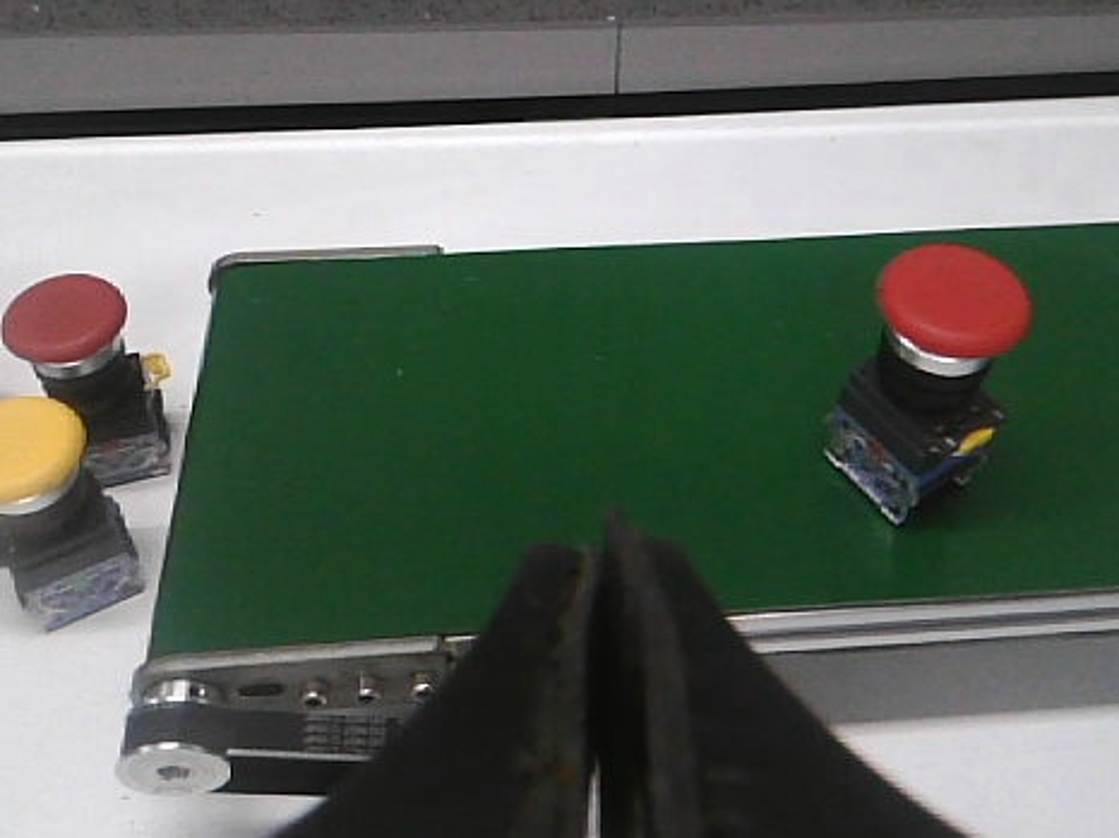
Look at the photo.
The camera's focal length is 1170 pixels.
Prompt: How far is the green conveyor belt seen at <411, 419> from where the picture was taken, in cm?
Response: 36.2

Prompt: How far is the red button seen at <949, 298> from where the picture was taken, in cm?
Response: 30.1

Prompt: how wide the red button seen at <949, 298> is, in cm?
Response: 3.7

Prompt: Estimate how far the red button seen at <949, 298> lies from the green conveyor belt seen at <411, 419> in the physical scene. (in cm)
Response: 16.3

